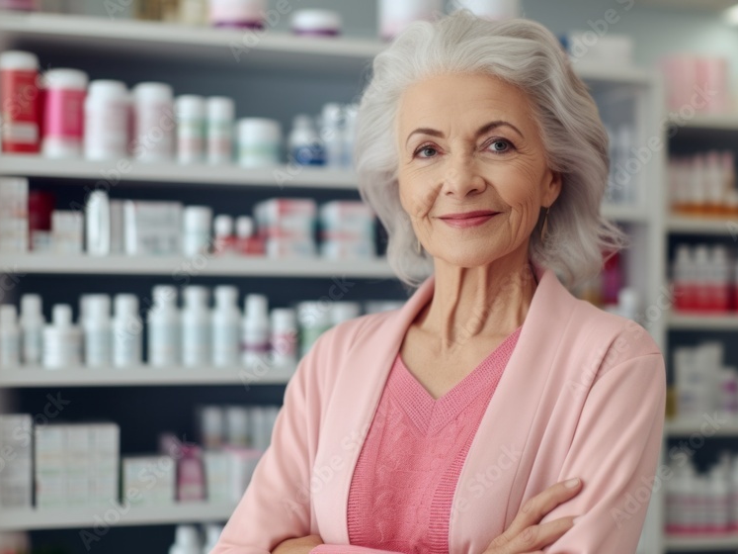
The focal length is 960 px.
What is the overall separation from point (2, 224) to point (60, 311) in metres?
0.26

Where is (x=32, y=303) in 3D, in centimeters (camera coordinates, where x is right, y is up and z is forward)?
(-84, -7, 240)

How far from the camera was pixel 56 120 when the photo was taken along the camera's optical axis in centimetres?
240

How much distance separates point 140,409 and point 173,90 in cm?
94

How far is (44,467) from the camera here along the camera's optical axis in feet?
7.98

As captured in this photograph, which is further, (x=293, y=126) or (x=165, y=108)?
(x=293, y=126)

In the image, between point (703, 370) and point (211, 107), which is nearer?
point (211, 107)

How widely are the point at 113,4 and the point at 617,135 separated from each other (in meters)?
1.55

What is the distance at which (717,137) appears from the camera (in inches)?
126

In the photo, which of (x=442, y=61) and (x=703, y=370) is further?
(x=703, y=370)

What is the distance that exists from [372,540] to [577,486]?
0.26 metres

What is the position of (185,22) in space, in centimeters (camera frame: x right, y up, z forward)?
(-49, 68, 257)

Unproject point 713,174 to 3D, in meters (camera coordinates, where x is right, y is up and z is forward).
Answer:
(1.10, 0.33, 3.02)

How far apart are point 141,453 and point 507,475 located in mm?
1991

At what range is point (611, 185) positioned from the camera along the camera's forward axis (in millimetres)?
2906

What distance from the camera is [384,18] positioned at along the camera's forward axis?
8.67 ft

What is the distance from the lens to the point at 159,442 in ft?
9.25

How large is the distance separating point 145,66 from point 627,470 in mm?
2133

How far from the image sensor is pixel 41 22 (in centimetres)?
241

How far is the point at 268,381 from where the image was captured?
8.34 feet

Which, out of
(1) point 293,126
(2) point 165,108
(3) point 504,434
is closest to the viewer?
(3) point 504,434

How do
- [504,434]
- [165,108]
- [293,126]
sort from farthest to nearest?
[293,126] > [165,108] > [504,434]

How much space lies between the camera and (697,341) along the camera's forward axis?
3.43 m
